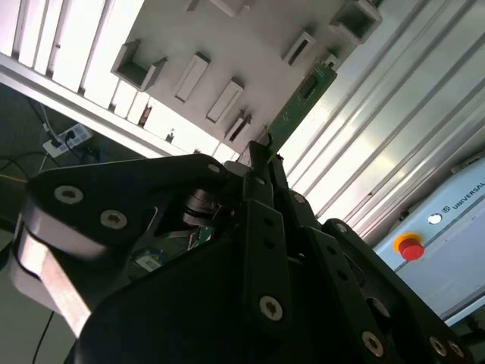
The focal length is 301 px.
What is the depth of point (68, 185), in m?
0.074
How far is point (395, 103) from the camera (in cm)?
35.6
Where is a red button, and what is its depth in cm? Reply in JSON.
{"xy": [409, 247], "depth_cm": 39.3}
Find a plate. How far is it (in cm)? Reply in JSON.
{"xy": [250, 45], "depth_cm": 32.3}
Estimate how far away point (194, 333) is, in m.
0.059
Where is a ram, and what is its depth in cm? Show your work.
Location: (299, 102)
Edges: (272, 139), (328, 67)
Size in the image = sqrt((328 - 272)**2 + (139 - 67)**2) = 91 px
True size ~ 4.6 cm
Distance from the camera = focal length * true size / size in the image = 301 * 4.6 / 91 = 15.2 cm
